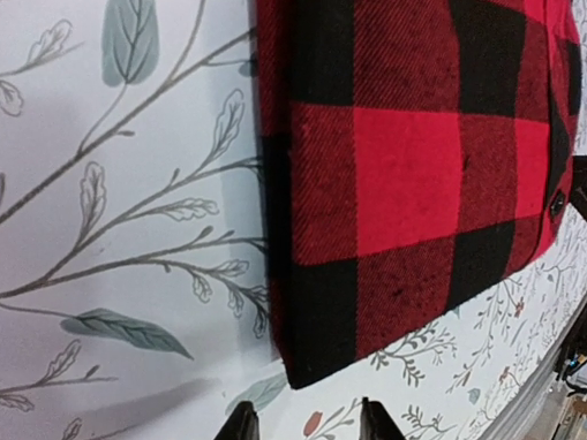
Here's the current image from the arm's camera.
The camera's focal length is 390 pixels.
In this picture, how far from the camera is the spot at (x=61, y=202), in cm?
7.2 cm
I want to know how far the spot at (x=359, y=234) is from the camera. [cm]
10.2 cm
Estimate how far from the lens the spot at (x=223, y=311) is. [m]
0.102 m
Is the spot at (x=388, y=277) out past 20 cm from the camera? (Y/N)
N
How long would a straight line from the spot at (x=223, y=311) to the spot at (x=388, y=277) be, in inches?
1.9 in
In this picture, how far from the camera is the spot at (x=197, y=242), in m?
0.094 m
